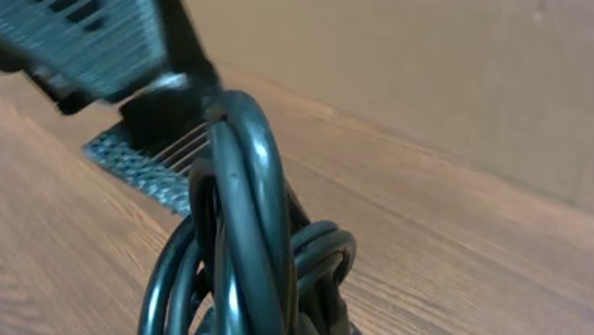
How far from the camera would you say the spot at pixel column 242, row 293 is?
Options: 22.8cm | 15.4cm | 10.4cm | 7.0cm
7.0cm
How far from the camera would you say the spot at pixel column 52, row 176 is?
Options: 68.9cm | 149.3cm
68.9cm
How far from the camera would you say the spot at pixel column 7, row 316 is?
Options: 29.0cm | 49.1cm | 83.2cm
49.1cm
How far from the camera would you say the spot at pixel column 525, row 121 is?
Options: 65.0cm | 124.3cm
65.0cm
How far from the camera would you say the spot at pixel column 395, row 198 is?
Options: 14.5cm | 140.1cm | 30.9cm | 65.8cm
65.8cm
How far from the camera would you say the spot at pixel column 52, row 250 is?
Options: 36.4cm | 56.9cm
56.9cm
